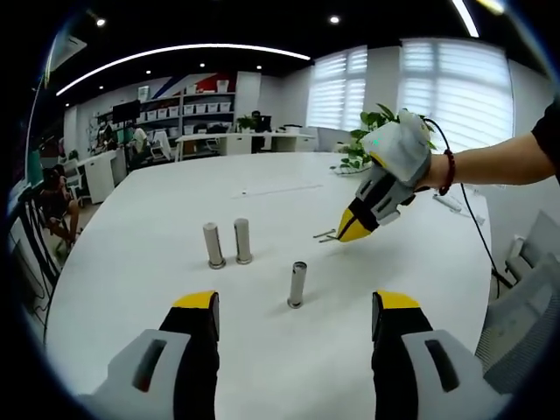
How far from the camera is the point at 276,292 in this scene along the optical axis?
0.216 meters

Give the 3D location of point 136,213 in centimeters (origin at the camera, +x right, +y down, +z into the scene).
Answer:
(-38.7, -0.1, 34.4)

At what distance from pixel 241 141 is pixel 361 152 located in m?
2.409

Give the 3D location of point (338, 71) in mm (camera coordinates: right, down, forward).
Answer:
(983, -2976, 2965)

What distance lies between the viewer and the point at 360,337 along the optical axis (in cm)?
16.0

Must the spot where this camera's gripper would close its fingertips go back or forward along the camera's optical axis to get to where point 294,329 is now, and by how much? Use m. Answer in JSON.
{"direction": "forward", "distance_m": 0.056}

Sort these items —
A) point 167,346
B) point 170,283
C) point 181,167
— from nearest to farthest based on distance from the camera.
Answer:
point 167,346
point 170,283
point 181,167

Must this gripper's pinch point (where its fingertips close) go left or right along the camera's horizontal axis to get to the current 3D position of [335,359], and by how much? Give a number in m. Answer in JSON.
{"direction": "right", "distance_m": 0.040}

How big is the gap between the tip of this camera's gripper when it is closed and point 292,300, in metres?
0.091

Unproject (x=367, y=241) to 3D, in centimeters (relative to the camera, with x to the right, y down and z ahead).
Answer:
(14.5, 5.3, 33.2)

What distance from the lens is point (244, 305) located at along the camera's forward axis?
19.3 centimetres

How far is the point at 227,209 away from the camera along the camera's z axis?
0.403m

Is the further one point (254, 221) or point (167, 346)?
point (254, 221)

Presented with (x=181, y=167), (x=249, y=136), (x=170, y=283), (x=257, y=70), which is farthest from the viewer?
(x=257, y=70)

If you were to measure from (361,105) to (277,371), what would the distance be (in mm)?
3534

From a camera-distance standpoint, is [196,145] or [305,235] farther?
[196,145]

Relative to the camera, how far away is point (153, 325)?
0.453 ft

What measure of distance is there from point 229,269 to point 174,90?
5.673m

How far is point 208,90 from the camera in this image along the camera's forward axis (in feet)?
12.917

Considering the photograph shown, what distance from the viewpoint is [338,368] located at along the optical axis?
128 millimetres

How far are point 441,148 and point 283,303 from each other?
254.5cm

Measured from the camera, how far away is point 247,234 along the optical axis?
0.242 metres

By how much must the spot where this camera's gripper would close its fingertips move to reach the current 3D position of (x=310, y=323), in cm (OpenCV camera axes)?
(1.7, 6.3, 6.4)

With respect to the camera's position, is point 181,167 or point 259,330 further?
point 181,167

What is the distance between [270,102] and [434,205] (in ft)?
18.400

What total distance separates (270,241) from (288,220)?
0.084 m

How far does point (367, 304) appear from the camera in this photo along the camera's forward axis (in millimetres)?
202
